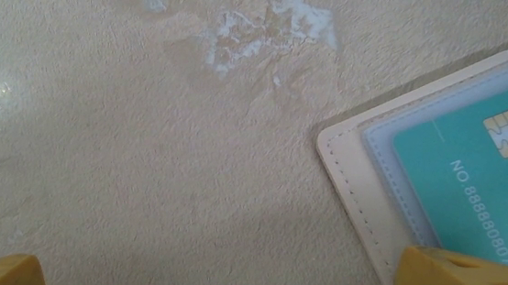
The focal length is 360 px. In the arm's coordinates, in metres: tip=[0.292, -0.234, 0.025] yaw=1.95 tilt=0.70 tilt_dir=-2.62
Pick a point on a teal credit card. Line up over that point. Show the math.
Teal credit card: at (454, 156)
Spot straight below the gripper: (220, 261)
Gap right in the image ~ 0.064 m
Gap up in the image ~ 0.028 m
Image right, in the arm's axes = (cos(yaw), sin(yaw)) = (cos(1.95), sin(1.95)) = (-0.370, 0.929)
Image up, in the arm's axes = (-sin(yaw), cos(yaw)) = (-0.929, -0.370)
Move = gap right * image right + gap up * image up = 0.064 * (-0.370, 0.929) + 0.028 * (-0.929, -0.370) = (-0.050, 0.049) m
Target = tip + move = (0.292, -0.234) + (-0.050, 0.049) = (0.242, -0.185) m
Distance to move = sqrt((-0.050)**2 + 0.049**2) = 0.070 m
Lined up before moving (within 0.02 m)? 0.070 >= 0.02, so no
